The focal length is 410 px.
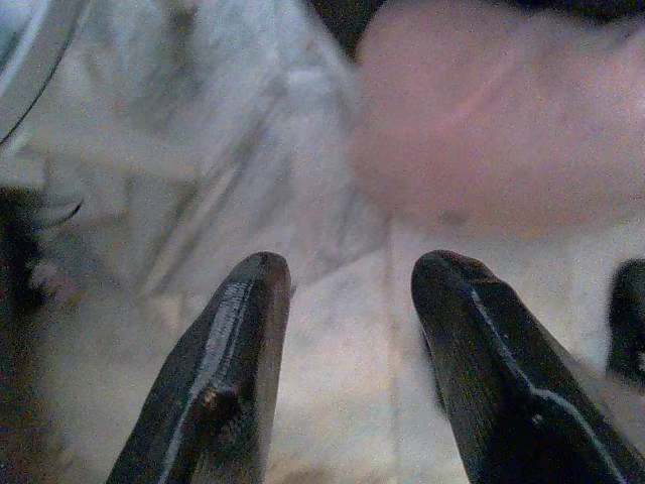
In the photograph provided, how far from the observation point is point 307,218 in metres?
0.643

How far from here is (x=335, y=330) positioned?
2.064 ft

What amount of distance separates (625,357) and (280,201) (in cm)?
54.8

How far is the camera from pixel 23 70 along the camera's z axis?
0.266 meters

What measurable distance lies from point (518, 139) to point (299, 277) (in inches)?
15.25

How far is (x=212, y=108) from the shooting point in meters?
0.679

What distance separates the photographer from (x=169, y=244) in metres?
0.708

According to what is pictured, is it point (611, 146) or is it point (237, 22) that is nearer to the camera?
point (611, 146)

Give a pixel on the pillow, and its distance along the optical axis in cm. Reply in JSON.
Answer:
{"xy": [503, 130], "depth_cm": 33.9}

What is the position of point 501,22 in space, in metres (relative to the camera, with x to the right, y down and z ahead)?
(0.127, -0.158, 0.294)

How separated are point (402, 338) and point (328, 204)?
23.2 cm

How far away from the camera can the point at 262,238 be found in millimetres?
655

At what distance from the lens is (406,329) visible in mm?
612

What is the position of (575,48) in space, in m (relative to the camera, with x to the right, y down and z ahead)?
(0.182, -0.140, 0.296)

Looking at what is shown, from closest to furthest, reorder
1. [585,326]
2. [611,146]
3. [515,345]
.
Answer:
1. [515,345]
2. [611,146]
3. [585,326]

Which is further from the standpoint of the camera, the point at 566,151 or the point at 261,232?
the point at 261,232

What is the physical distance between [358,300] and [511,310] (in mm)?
561

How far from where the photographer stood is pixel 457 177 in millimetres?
406
